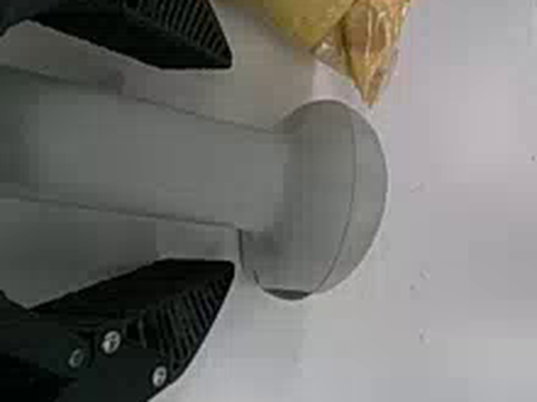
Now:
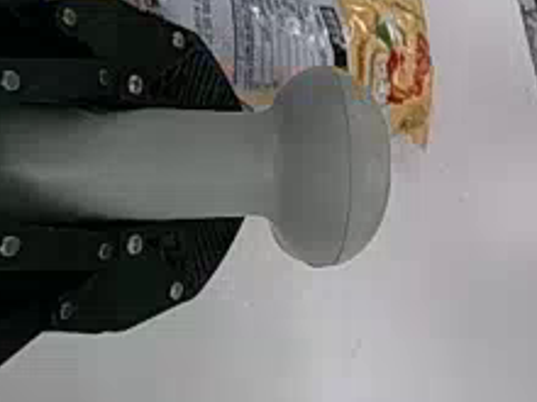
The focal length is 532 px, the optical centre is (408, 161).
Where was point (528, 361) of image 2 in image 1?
out of view
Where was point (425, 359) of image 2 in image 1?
out of view
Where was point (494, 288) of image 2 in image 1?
[439, 393]
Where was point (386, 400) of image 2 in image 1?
out of view
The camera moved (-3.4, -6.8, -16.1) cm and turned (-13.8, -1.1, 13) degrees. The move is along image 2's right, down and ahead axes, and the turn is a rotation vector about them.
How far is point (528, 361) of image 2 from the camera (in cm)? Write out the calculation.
Match in image 1: out of view, so can't triangulate
Depth by eye: about 52.8 cm
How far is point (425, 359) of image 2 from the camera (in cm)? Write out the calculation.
Match in image 1: out of view, so can't triangulate
Depth by eye: about 41.2 cm
